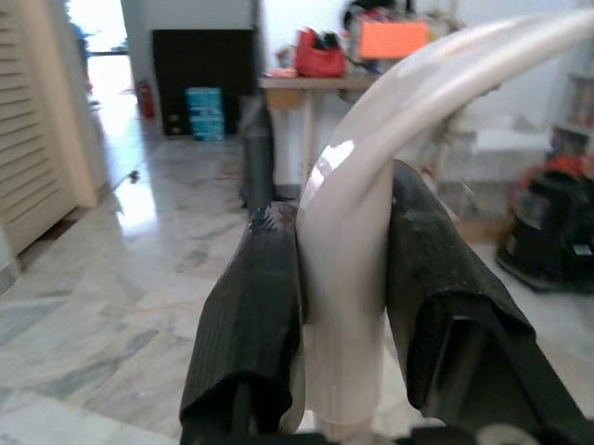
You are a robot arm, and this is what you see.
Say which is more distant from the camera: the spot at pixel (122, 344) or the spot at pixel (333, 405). The spot at pixel (122, 344).
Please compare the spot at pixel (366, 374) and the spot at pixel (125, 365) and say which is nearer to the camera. The spot at pixel (366, 374).
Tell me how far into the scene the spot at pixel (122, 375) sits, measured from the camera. 37.9 in.
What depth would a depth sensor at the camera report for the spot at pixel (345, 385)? 3.7 in.
